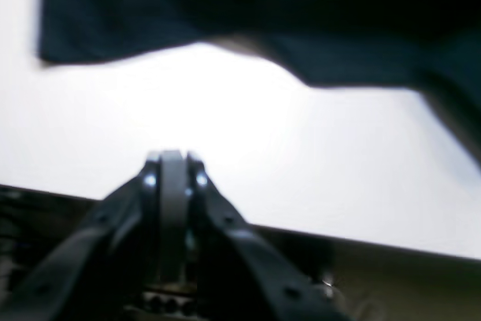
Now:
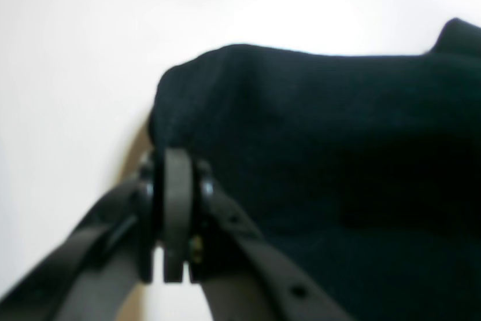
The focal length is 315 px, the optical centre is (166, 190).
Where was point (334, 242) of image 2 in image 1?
[173, 26]
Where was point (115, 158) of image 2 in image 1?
[25, 35]
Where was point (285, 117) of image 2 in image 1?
out of view
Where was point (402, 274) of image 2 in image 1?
[221, 27]
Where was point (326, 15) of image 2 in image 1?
out of view
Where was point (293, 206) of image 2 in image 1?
[138, 13]
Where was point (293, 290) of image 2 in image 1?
on the gripper
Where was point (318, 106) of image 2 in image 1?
out of view
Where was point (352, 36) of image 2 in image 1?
out of view
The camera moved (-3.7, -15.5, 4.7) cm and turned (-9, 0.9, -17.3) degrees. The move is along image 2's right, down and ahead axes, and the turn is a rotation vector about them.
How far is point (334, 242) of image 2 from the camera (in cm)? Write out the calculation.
Match in image 1: (173, 26)
Lens distortion: small
Corrected for the turn = (173, 26) rotated by (9, -0.9, 17.3) degrees = (230, -32)
Disparity in y = -32 - 242 = -274 px
Pixels from centre = -32 - 190 = -222 px
Depth = (focal length · move down - pixels from centre · move ahead) / disparity = (315 · (-15.5) - (-222) · 4.7) / (-274) = (-4882.5 - (-1043.4)) / (-274) = -3839.1 / (-274) = 14.0 cm
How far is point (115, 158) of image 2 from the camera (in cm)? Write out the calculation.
Match in image 1: (25, 35)
Lens distortion: small
Corrected for the turn = (25, 35) rotated by (9, -0.9, 17.3) degrees = (70, -75)
Disparity in y = -75 - 158 = -233 px
Pixels from centre = -75 - 190 = -265 px
Depth = (focal length · move down - pixels from centre · move ahead) / disparity = (315 · (-15.5) - (-265) · 4.7) / (-233) = (-4882.5 - (-1245.5)) / (-233) = -3637 / (-233) = 15.6 cm
